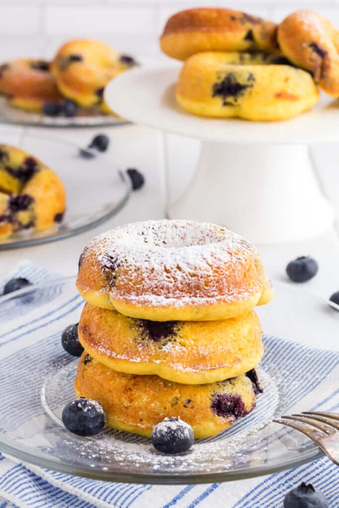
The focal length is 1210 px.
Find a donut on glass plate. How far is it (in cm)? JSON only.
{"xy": [172, 272], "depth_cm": 46.5}
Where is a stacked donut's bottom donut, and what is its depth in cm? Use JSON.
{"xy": [169, 369], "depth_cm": 46.4}
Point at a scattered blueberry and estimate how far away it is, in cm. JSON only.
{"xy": [84, 417], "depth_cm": 45.9}
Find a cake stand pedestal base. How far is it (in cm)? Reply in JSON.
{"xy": [255, 192], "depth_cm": 69.2}
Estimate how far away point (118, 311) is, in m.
0.47
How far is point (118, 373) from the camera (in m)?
0.48
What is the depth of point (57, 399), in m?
0.49
